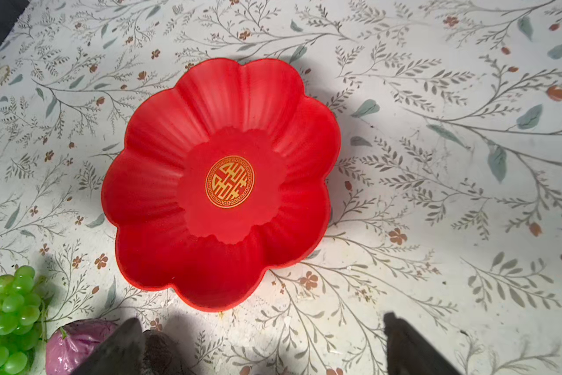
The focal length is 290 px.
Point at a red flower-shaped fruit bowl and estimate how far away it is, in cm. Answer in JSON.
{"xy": [157, 184], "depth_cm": 34.8}
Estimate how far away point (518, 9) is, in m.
0.32
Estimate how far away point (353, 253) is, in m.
0.28
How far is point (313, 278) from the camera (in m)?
0.28
